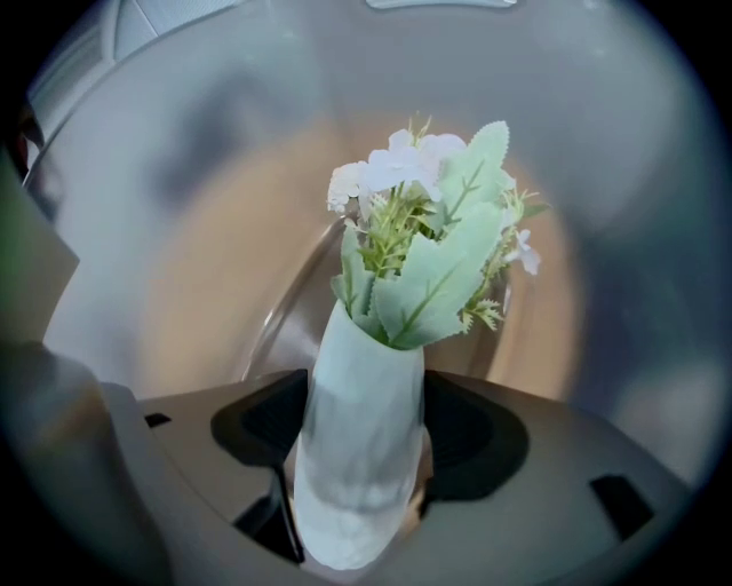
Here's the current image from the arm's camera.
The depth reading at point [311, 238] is 21.1 cm.
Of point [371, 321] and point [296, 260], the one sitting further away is point [296, 260].
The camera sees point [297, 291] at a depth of 19.4 cm.
